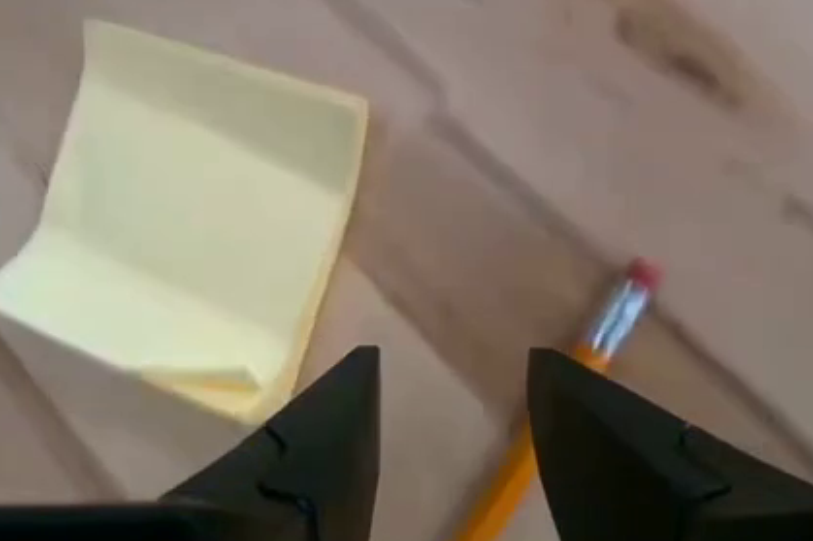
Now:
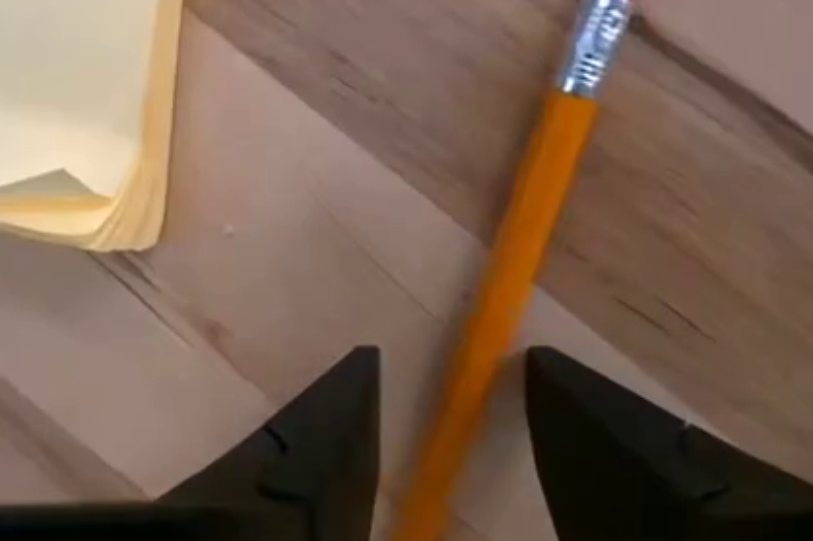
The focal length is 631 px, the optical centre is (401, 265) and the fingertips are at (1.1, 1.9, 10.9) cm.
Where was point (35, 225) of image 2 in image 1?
[207, 400]
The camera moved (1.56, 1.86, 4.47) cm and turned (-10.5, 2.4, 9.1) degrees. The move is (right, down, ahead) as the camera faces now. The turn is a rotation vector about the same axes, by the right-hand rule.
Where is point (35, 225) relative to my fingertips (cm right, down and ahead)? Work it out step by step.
In image 1: (207, 400)
Lens distortion: small
Corrected for the turn = (207, 400) rotated by (10.5, -2.4, -9.1) degrees = (198, 314)
Shift in x = 198 - 35 = 163 px
Pixels from centre = 198 - 401 = -203 px
Depth = (focal length × move right - pixels from centre × move ahead) / shift = (631 × 1.56 - (-203) × 4.47) / 163 = (984.36 - (-907.41)) / 163 = 1891.77 / 163 = 11.6 cm
Right of the camera = (x - centre x) × depth / focal length = (35 - 401) × 11.6 / 631 = -6.7 cm
Down from the camera = (y - centre y) × depth / focal length = (225 - 265) × 11.6 / 631 = -0.7 cm
Offset = (right, down, depth) - fingertips = (-6.7, -0.7, 11.6) - (1.1, 1.9, 10.9) = (-7.8, -2.6, 0.7) cm
Between the fingers? no
